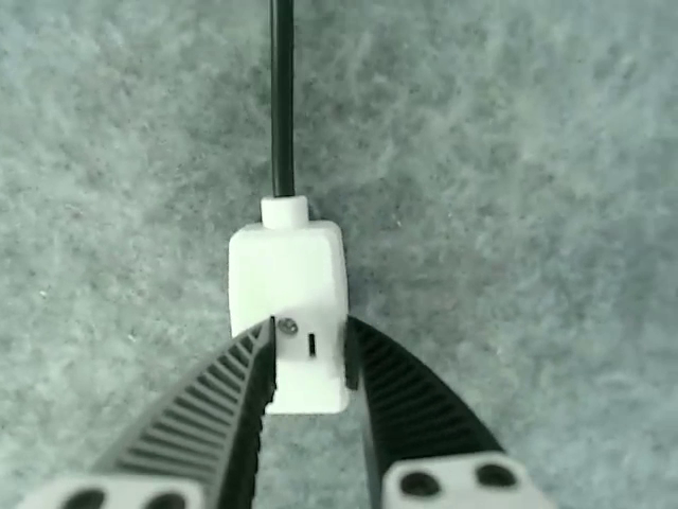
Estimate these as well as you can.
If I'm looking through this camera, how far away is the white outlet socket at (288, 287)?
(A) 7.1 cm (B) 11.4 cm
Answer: B
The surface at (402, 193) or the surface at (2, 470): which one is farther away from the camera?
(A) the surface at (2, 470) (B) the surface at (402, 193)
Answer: A
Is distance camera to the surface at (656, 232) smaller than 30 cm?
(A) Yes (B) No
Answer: A
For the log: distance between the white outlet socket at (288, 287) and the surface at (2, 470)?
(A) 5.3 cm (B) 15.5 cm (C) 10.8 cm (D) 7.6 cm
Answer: C
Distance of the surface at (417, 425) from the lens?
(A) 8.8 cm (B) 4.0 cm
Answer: A
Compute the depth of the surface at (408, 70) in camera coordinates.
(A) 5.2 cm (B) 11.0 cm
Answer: B
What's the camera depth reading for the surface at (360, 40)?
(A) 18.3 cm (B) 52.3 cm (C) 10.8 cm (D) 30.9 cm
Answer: C
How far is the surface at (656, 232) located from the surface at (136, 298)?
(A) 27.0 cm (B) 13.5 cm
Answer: B
